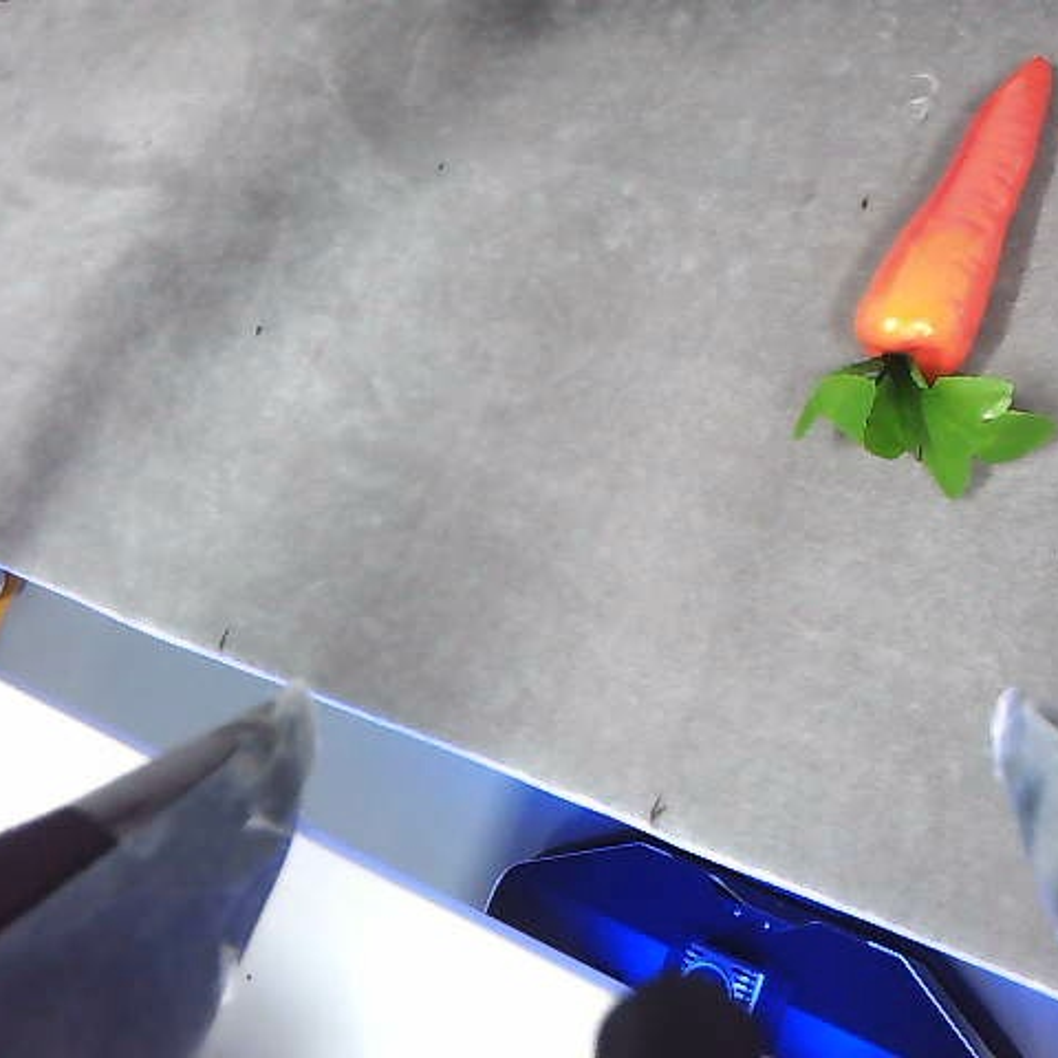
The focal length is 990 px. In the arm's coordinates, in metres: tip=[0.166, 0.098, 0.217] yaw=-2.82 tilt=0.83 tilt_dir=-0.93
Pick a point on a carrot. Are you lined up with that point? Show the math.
Carrot: at (957, 221)
Where the gripper would land if lowered straight down: (875, 859)
Error right in the picture ≈ 0.050 m
Error up in the picture ≈ 0.212 m
Picture right, in the arm's axes = (cos(yaw), sin(yaw)) = (cos(-2.82), sin(-2.82)) = (-0.949, -0.316)
Picture up, in the arm's axes = (-sin(yaw), cos(yaw)) = (0.316, -0.949)
Move = error right × picture right + error up × picture up = 0.050 × (-0.949, -0.316) + 0.212 × (0.316, -0.949) = (0.020, -0.217) m
New position = tip + move = (0.166, 0.098) + (0.020, -0.217) = (0.186, -0.119) m
Distance to move = √(0.020² + (-0.217)²) = 0.218 m
Lined up (within 0.02 m)? 0.218 ≥ 0.02, so no
